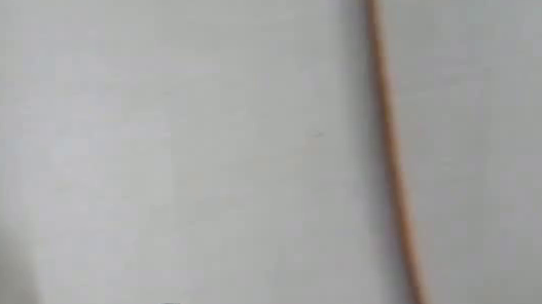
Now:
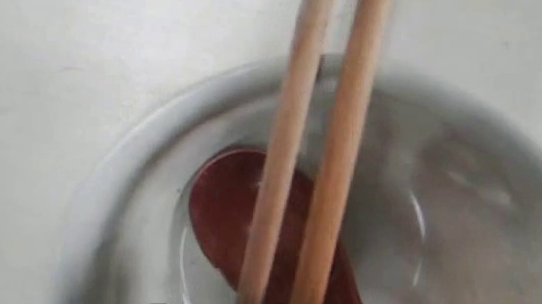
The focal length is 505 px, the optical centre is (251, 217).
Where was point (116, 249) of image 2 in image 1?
out of view
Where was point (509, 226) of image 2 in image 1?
out of view
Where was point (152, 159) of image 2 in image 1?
out of view
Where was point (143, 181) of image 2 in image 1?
out of view
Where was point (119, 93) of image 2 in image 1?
out of view
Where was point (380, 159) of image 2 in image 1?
out of view
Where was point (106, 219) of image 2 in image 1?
out of view
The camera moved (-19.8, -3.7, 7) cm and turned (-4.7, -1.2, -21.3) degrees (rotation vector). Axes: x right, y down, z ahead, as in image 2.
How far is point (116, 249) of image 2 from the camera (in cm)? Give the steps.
In image 1: out of view, so can't triangulate
Depth ≈ 13.3 cm
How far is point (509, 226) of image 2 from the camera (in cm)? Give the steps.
In image 1: out of view, so can't triangulate
Depth ≈ 12.9 cm
